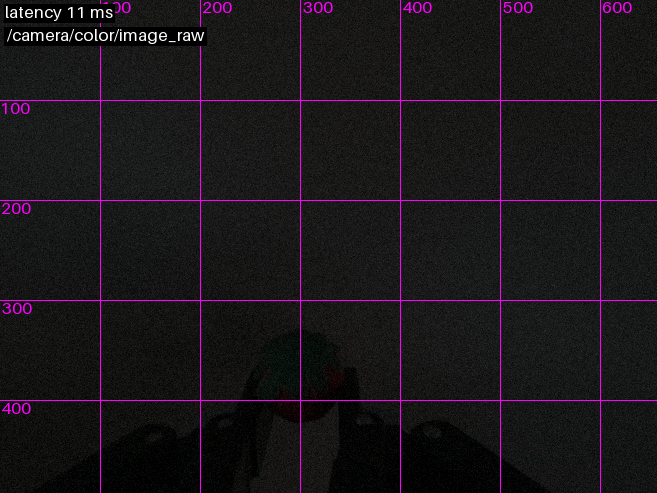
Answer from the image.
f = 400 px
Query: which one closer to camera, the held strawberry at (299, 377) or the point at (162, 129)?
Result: the held strawberry at (299, 377)
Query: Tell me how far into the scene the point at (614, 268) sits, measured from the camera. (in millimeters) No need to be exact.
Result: around 233 millimeters
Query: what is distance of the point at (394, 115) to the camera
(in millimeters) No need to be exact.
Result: around 246 millimeters
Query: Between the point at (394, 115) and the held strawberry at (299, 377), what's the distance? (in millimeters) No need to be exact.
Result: around 175 millimeters
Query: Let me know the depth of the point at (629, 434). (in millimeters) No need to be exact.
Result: around 226 millimeters
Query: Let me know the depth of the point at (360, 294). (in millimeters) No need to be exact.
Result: around 240 millimeters
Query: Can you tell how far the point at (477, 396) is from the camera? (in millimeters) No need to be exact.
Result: around 232 millimeters
